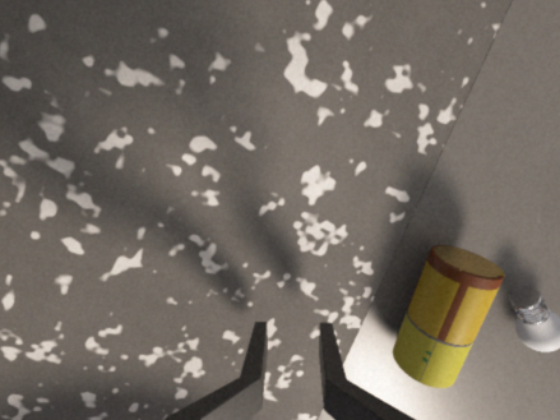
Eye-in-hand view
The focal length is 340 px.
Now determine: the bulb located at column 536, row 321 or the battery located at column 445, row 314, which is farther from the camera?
the bulb
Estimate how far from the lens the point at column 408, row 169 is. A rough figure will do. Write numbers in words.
twelve centimetres
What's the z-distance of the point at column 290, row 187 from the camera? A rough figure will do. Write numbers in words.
twelve centimetres
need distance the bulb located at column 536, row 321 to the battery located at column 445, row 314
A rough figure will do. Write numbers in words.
six centimetres
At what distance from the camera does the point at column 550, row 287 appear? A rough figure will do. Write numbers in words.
sixteen centimetres
